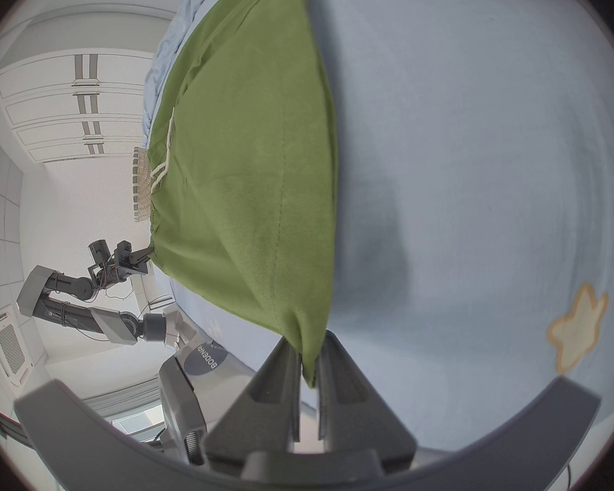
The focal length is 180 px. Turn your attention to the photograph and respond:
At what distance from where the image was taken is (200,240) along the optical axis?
185 mm

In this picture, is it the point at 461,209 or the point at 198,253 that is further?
the point at 198,253

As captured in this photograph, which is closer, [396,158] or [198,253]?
[396,158]

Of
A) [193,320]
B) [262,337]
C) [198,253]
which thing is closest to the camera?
[262,337]

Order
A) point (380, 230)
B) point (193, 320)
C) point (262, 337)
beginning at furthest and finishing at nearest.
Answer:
point (193, 320) → point (262, 337) → point (380, 230)

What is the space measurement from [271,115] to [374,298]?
0.108 metres

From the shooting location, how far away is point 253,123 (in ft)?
0.317

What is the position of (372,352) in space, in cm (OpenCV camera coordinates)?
(3.2, 5.2, 7.9)

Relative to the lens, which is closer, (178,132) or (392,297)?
(392,297)

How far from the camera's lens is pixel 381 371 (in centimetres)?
7.7

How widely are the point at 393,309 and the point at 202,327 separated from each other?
1.116 feet

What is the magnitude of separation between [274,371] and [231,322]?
15.2 cm

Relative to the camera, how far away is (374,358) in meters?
0.079

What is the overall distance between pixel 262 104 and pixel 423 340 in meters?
0.146

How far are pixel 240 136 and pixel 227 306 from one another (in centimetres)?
13.6

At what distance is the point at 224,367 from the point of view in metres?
0.201

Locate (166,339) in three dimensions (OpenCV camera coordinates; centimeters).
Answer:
(-39.3, 26.8, 39.9)

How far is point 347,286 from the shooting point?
8.3 centimetres

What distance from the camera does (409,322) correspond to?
0.066m

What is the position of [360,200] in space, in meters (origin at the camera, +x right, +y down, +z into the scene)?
(0.022, -0.019, 0.073)

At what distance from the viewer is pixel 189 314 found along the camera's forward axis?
0.348 meters

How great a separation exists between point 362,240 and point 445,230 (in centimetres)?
3.3

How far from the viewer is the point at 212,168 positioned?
0.442ft
